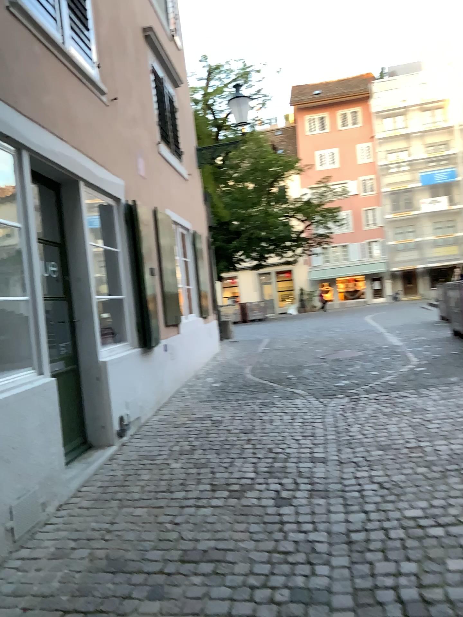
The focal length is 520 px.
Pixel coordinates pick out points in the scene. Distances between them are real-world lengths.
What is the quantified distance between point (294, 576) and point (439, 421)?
2.19 m

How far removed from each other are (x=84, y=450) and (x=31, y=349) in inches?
50.3

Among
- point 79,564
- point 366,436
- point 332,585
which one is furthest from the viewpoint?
point 366,436

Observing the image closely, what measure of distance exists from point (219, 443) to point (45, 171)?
8.23ft

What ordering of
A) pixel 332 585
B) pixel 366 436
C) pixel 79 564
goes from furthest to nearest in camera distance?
pixel 366 436 > pixel 79 564 > pixel 332 585

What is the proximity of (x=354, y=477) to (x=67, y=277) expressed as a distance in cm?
265

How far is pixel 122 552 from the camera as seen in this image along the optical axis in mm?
2629

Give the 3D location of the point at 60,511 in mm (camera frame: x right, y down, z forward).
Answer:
(-1035, 1273, 3143)

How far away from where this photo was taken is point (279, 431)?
4.43 m

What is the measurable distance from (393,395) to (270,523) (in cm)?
242

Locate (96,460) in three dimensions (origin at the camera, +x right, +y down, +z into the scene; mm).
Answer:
(-1043, 1235, 4023)

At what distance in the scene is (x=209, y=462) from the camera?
12.5ft

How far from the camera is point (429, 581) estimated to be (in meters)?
2.14

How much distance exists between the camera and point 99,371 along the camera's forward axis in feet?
14.0

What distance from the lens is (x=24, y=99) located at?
3.36 m

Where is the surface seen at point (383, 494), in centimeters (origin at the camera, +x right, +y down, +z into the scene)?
(89, 113, 302)

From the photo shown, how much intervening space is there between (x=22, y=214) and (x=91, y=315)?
4.00ft

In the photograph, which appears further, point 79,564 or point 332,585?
point 79,564

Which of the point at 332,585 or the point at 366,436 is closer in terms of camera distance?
the point at 332,585

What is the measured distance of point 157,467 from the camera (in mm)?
3805

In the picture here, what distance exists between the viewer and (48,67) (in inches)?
152

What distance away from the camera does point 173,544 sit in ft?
8.69

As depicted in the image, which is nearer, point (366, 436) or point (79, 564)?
point (79, 564)
